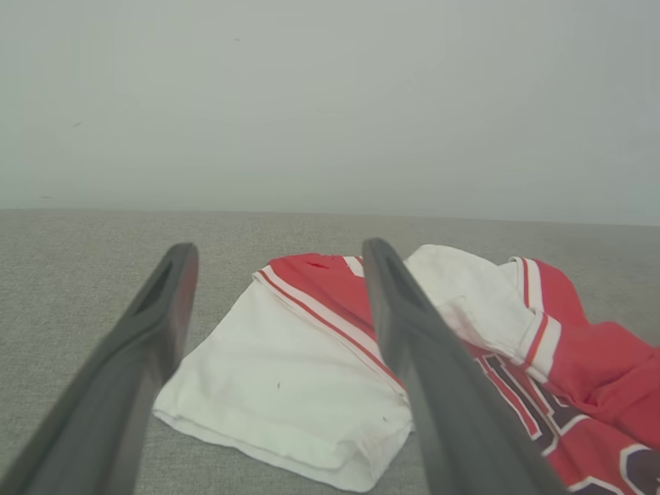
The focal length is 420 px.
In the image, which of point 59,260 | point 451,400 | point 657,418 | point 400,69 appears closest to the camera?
point 451,400

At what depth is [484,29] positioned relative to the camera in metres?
0.533

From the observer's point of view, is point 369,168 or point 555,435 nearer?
point 555,435

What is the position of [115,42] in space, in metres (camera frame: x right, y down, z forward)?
(-0.259, -0.249, 0.469)

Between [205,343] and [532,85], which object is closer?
[205,343]

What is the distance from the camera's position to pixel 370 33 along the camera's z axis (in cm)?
51.2

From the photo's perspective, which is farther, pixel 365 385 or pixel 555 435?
pixel 365 385

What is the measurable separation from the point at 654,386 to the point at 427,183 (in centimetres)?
44.9

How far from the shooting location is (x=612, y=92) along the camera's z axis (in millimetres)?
613

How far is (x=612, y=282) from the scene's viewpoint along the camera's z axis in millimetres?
401

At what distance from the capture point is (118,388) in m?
0.065

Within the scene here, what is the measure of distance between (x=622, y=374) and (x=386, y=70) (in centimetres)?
43.7

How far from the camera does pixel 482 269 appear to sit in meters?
0.324

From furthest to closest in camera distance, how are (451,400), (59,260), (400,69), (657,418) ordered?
(400,69) → (59,260) → (657,418) → (451,400)

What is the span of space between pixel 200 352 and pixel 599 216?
0.727m

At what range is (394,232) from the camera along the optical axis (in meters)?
0.445

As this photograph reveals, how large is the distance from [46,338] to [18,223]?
0.192 metres

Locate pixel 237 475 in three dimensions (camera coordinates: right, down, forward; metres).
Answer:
(-0.046, 0.113, 0.208)

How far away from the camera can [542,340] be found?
24.9cm

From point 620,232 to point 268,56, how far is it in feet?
1.579

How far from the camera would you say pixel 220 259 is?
359mm

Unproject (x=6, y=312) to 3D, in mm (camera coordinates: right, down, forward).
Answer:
(-225, 46, 273)

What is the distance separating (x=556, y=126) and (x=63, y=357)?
0.674 metres
